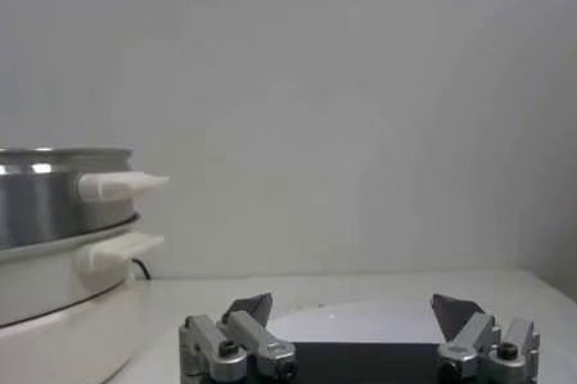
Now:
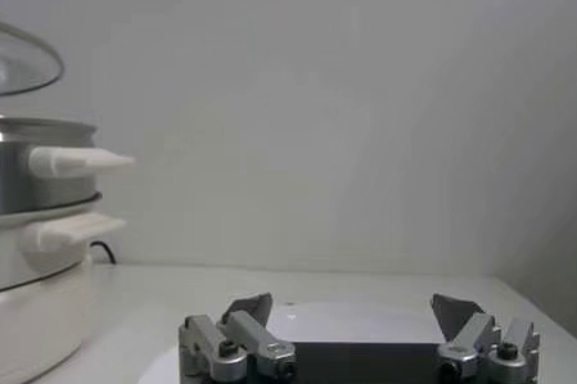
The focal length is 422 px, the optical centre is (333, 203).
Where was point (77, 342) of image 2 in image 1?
[126, 355]
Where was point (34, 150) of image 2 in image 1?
[82, 178]
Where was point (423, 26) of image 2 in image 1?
[431, 27]
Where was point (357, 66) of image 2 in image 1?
[370, 71]
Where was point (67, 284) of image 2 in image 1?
[114, 301]
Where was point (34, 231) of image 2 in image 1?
[86, 253]
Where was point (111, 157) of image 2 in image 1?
[149, 178]
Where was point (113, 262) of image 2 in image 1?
[150, 278]
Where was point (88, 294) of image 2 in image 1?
[132, 309]
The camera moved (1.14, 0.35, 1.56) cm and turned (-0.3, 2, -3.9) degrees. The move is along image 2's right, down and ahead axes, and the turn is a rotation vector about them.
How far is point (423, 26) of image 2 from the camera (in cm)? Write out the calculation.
In image 1: (431, 27)
Lens distortion: small
Without the rotation = (431, 27) rotated by (0.3, -2, 3.9) degrees = (428, 32)
Shift in y = 32 - 26 = 6 px, too small to triangulate
Depth: about 64.6 cm
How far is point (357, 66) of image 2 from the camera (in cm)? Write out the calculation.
In image 1: (370, 71)
Lens distortion: small
Without the rotation = (370, 71) rotated by (0.3, -2, 3.9) degrees = (364, 71)
Shift in x = 364 - 357 = 7 px, too small to triangulate
Depth: about 65.7 cm
